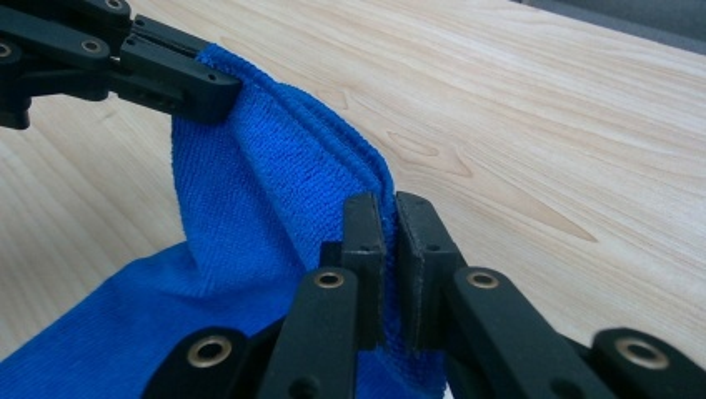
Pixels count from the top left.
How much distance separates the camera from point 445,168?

Its depth is about 22.0 centimeters.

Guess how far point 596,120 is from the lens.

It's about 23.0 centimeters away.

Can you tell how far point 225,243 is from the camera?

Estimated at 16.8 centimeters.

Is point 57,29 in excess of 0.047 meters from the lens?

yes

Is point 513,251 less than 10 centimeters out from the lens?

no

